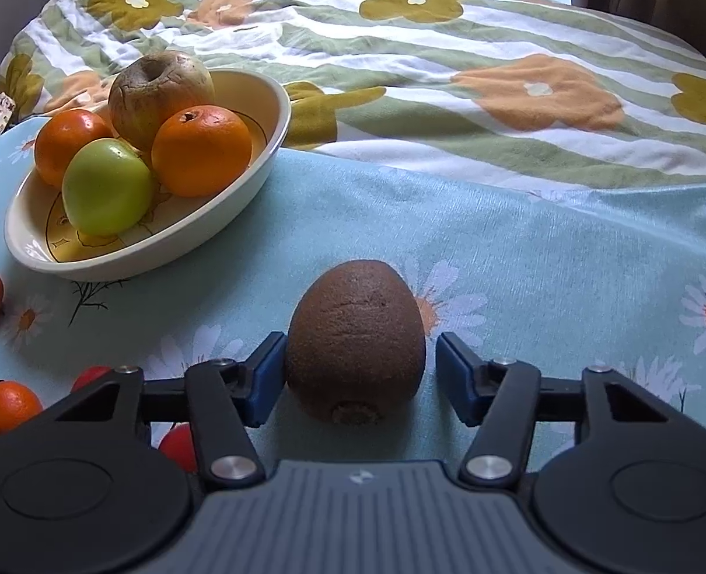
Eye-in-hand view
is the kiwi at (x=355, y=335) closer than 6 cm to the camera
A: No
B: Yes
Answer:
A
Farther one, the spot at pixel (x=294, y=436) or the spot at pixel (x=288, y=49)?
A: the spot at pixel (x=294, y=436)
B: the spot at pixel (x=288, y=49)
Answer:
B
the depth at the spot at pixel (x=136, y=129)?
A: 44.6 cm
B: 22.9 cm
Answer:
B
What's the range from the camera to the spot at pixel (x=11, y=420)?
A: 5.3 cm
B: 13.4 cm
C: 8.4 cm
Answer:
B
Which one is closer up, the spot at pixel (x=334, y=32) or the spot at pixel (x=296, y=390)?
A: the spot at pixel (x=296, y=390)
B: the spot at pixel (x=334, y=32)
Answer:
A
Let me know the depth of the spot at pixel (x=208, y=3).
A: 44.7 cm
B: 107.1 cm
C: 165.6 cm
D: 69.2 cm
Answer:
B
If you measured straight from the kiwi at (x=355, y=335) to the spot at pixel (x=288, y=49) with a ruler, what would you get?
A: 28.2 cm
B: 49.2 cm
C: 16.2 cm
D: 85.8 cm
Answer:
D
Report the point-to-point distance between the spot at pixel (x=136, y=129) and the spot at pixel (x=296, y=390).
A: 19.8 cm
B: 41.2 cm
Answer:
A
